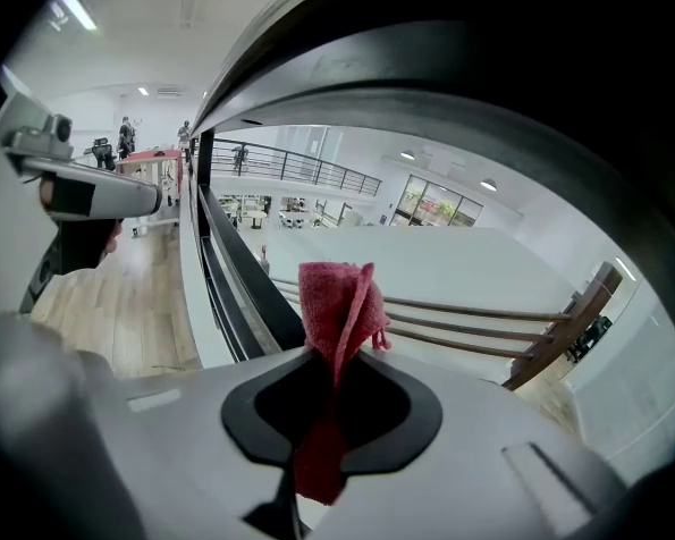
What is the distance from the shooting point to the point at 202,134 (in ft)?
0.898

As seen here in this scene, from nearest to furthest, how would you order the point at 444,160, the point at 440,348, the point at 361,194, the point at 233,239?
the point at 233,239 → the point at 440,348 → the point at 444,160 → the point at 361,194

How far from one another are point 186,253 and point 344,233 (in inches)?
56.37

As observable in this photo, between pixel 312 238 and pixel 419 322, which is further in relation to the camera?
pixel 312 238

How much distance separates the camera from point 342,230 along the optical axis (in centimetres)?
180.9

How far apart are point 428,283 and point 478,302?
396 mm

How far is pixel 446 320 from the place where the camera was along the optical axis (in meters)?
1.171

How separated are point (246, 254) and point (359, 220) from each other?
792.3 cm

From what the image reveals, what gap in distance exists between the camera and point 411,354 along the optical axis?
140.9cm

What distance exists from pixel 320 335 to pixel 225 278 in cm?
35.7

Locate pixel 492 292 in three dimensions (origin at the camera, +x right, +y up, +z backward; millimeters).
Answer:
(1052, -156, -917)

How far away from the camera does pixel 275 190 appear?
3.994 m

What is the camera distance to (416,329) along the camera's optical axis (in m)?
1.357

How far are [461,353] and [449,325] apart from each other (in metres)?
0.258

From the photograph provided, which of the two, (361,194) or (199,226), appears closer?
(199,226)

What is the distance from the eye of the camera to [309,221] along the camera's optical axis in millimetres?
6085

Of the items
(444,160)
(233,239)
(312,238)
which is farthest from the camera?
(444,160)

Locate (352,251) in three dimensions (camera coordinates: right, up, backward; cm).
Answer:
(15.3, 19.5, -175.6)

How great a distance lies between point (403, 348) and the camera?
4.799 feet

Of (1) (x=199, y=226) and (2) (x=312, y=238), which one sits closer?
(1) (x=199, y=226)

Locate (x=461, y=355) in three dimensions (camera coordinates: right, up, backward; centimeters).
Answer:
(97.1, -68.1, -109.4)

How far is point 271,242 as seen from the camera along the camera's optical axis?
3.094m

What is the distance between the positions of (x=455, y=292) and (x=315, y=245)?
1.634 metres
